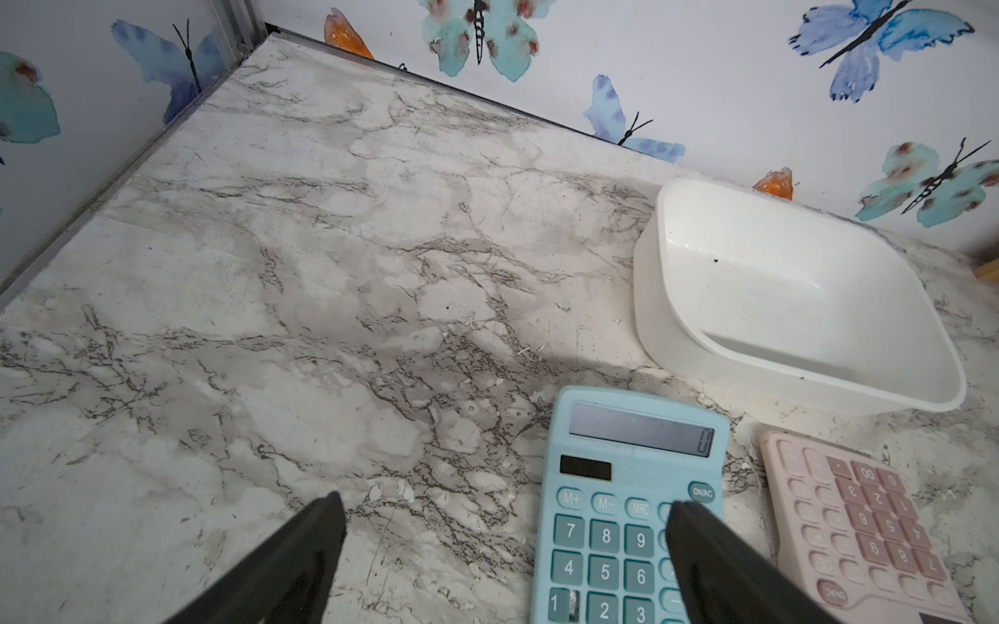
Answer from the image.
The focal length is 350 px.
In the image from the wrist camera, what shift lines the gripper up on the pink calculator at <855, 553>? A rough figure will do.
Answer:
Correction is 230 mm to the right and 145 mm down.
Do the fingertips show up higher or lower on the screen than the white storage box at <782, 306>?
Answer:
In the image, the fingertips appear lower than the white storage box at <782, 306>.
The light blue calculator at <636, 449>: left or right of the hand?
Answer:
The light blue calculator at <636, 449>? right.
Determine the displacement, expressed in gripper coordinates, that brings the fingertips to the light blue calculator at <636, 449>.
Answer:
The hand-frame displacement from the fingertips to the light blue calculator at <636, 449> is 85 mm to the right, 84 mm down and 103 mm forward.
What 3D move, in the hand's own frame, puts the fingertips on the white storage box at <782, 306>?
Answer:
The fingertips will meet the white storage box at <782, 306> after a gripper-frame move of 272 mm to the right, 58 mm down and 248 mm forward.
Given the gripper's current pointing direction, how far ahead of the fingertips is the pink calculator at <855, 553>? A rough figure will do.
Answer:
Estimated 77 mm.
